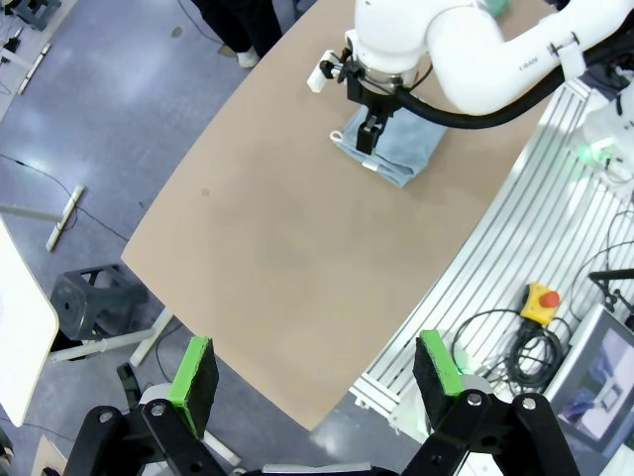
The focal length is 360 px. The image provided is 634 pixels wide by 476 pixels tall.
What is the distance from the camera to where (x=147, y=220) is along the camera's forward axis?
30.95 inches

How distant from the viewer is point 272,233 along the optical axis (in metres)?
0.729

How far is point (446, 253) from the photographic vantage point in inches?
26.23

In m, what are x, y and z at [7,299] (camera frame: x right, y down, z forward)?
(-1.046, 0.190, 0.880)

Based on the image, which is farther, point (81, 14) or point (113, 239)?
point (81, 14)

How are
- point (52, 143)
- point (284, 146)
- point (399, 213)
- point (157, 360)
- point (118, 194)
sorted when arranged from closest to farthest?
point (399, 213) → point (284, 146) → point (157, 360) → point (118, 194) → point (52, 143)

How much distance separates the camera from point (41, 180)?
1.989 meters

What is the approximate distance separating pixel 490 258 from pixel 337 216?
38.5cm

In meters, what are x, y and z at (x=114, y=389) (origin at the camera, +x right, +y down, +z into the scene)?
(-1.188, 0.854, 1.764)

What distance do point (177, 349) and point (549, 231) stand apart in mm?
1697

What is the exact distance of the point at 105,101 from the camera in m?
1.923

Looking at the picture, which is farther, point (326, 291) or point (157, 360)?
point (157, 360)

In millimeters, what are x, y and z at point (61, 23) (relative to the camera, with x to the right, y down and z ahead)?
(-2244, -1943, 2141)

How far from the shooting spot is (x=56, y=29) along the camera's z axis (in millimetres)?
2144

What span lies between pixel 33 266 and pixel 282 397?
2.281 metres

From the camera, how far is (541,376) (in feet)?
2.338

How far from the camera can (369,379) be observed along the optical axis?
804 millimetres

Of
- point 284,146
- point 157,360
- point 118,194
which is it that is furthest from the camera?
point 118,194

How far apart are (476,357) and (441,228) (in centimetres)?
34.1

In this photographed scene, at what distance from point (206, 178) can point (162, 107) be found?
1.389 meters

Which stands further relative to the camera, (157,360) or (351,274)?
(157,360)

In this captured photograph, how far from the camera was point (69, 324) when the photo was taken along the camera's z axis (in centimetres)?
136.4

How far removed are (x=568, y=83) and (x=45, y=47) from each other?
3592 millimetres
